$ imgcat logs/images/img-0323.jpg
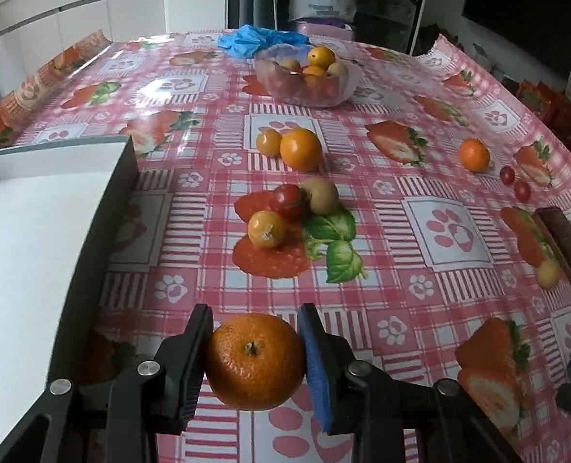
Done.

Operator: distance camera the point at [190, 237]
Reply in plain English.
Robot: 183 millimeters or so.
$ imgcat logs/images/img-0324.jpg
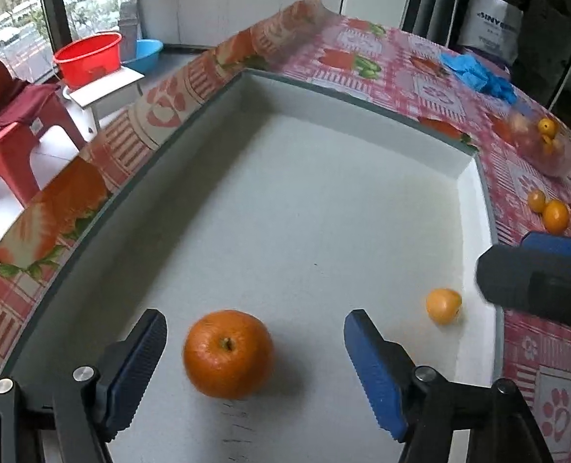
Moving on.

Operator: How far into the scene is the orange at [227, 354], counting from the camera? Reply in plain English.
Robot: 100 millimeters, roughly.
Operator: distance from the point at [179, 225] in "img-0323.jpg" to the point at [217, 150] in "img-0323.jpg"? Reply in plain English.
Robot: About 88 millimeters apart.
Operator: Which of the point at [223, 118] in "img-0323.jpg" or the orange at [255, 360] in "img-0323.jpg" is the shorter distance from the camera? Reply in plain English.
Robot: the orange at [255, 360] in "img-0323.jpg"
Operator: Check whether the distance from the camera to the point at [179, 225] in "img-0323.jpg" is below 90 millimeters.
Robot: no
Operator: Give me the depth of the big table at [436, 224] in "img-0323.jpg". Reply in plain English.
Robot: Depth: 218 millimeters.
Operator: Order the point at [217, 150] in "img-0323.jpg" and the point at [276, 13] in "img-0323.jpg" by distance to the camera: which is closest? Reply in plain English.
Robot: The point at [217, 150] in "img-0323.jpg" is closer.
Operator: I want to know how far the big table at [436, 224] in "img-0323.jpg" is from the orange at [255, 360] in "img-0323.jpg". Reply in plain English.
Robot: Looks like 189 millimeters.
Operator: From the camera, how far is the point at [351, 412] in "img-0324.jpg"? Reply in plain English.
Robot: I'd say 119 millimeters.
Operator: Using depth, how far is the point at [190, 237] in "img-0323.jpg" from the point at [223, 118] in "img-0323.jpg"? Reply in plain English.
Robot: Somewhere around 154 millimeters.
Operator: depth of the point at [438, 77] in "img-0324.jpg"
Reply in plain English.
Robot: About 386 millimeters from the camera.
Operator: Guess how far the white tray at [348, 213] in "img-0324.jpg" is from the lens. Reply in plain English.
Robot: Estimated at 187 millimeters.
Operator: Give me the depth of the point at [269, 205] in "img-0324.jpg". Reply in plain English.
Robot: It's roughly 182 millimeters from the lens.
